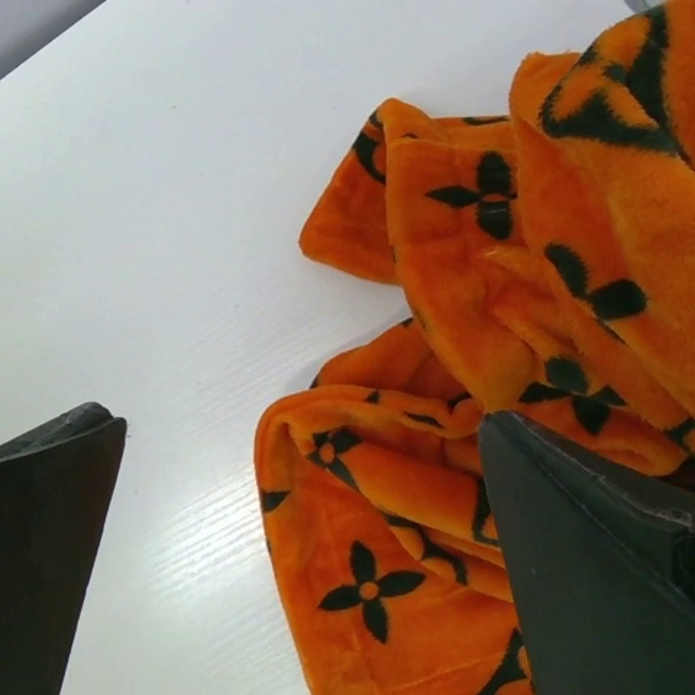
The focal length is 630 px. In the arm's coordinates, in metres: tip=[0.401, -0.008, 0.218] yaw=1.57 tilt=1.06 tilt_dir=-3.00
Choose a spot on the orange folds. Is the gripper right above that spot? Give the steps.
Orange folds: pixel (626, 233)
Spot straight below the gripper: (388, 438)
Gap right in the image ≈ 0.091 m
Gap up in the image ≈ 0.061 m
Image right, in the arm's axes = (cos(yaw), sin(yaw)) = (cos(1.57), sin(1.57)) = (0.001, 1.000)
Image up, in the arm's axes = (-sin(yaw), cos(yaw)) = (-1.000, 0.001)
Move = gap right · image right + gap up · image up = 0.091 · (0.001, 1.000) + 0.061 · (-1.000, 0.001) = (-0.061, 0.091) m
New position = tip + move = (0.401, -0.008) + (-0.061, 0.091) = (0.340, 0.083) m
Length of the move = √((-0.061)² + 0.091²) = 0.110 m
Lined up (within 0.02 m)? 0.110 ≥ 0.02, so no
